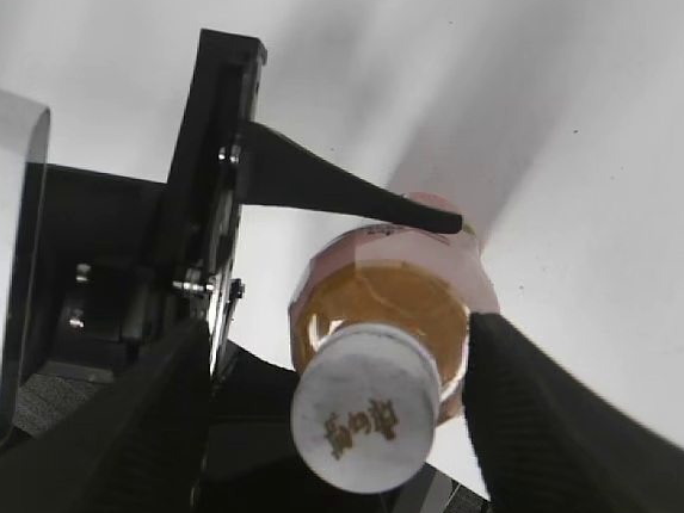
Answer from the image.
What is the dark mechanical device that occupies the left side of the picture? A black gripper
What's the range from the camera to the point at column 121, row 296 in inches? 6.1 inches
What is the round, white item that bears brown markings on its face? It appears to be the cap of a container.
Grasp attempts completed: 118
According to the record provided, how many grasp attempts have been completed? 118 grasp attempts
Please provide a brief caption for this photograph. Gripper near an amber container on a pale surface
